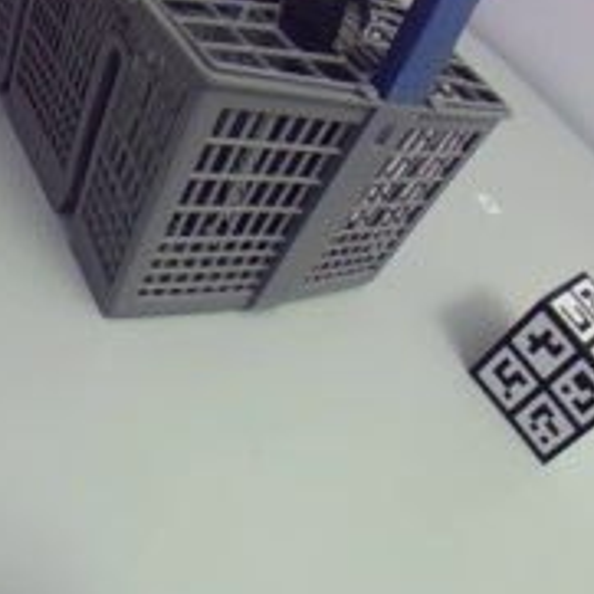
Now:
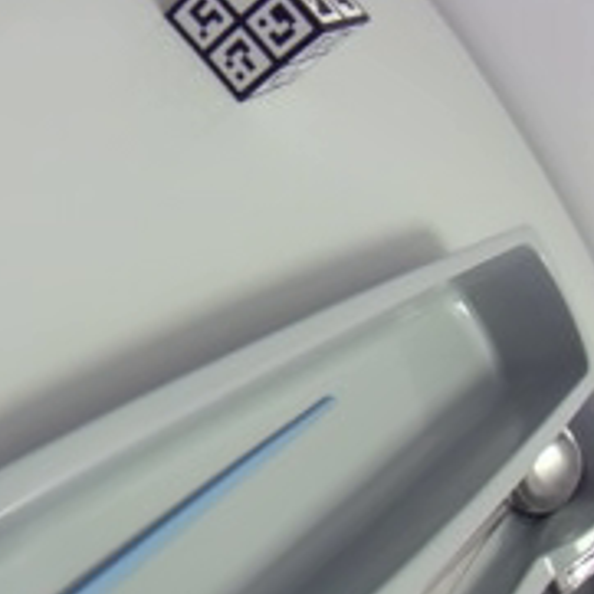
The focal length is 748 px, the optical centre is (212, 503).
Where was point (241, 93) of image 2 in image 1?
[545, 456]
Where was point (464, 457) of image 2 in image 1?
out of view
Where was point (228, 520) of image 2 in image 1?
out of view
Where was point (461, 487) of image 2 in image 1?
out of view
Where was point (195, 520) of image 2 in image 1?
out of view
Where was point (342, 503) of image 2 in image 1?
out of view
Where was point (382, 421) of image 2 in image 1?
out of view
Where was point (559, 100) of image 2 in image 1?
out of view
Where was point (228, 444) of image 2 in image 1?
out of view
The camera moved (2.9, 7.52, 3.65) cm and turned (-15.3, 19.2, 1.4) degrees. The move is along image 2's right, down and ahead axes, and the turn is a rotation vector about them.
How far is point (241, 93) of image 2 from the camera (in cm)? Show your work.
Same point in image 1: (545, 456)
Lens distortion: too large to triangulate
Depth by eye ≈ 31.4 cm
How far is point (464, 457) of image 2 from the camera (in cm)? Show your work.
Same point in image 1: out of view, so can't triangulate
Depth by eye ≈ 31.6 cm
